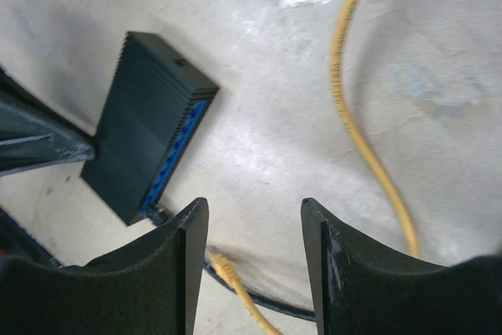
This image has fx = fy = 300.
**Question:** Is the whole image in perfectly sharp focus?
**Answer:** No, the image appears somewhat soft and blurry in places.

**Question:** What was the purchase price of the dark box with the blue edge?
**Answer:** Cannot tell from the photo.

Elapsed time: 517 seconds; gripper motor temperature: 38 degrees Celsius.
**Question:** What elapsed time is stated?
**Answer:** The stated elapsed time is 517 seconds.

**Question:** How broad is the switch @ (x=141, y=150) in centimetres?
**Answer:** roughly 6.8 cm

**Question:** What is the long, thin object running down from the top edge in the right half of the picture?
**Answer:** A yellow cable.

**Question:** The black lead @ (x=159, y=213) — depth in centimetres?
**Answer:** roughly 25.1 cm

